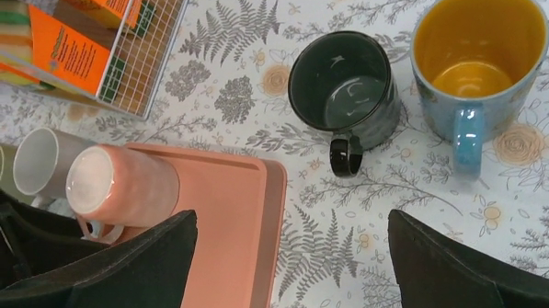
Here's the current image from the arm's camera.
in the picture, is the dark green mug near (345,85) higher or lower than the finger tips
higher
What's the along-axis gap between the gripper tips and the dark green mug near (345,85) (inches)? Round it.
9 in
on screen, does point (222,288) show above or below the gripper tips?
below
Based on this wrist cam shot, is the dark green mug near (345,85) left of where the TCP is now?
nope
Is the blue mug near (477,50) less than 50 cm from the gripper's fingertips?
yep
